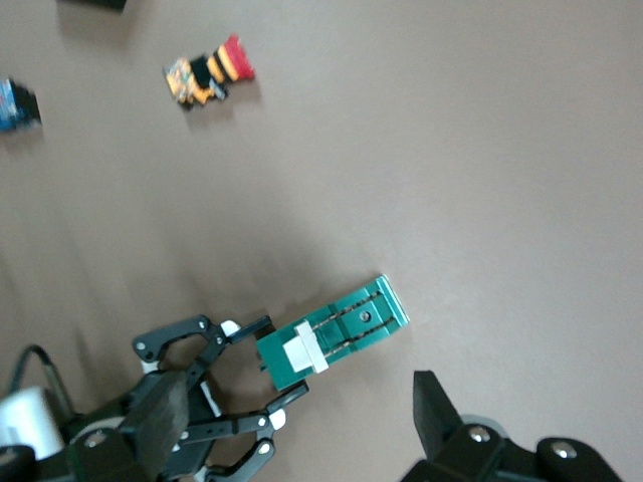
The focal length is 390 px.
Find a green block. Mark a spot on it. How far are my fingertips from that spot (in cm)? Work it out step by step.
Where the fingertips would meet: at (298, 384), depth ≈ 16.4 cm
Green block: at (363, 318), depth ≈ 29.7 cm
Ahead = object depth - fingertip depth = 29.7 - 16.4 = 13.3 cm
Right of the fingertips ≈ 4.1 cm
Down from the fingertips ≈ -0.1 cm
Distance = √(ahead² + right² + down²) = √(13.3² + 4.1² + (-0.1)²) = 13.9 cm
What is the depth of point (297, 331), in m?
0.305
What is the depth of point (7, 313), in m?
0.365
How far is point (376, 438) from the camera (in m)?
0.326
